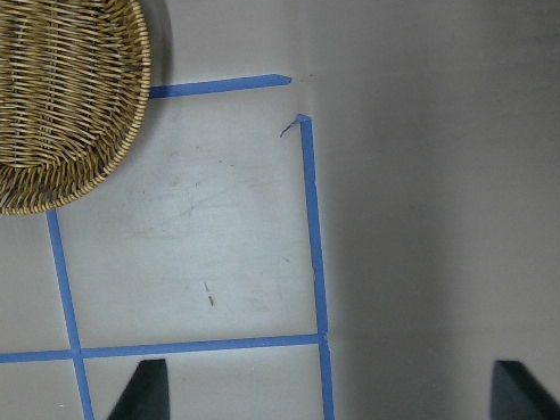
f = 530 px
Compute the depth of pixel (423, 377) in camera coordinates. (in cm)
48.8

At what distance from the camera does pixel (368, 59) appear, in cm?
43.1

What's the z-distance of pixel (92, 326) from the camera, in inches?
19.4

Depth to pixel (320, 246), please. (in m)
0.467

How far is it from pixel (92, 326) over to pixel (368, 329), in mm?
255

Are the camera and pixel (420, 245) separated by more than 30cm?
Yes.

